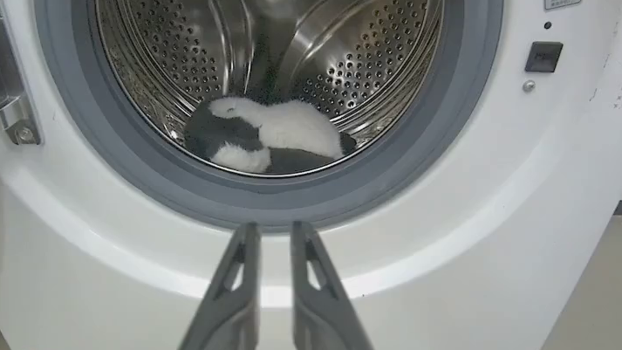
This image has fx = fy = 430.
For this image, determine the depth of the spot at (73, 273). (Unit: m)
0.404
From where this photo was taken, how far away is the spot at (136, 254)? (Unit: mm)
415
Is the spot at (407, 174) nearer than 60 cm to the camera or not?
yes
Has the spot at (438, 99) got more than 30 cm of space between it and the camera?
yes
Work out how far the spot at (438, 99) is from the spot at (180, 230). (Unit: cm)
26.2
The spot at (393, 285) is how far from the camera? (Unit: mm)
418
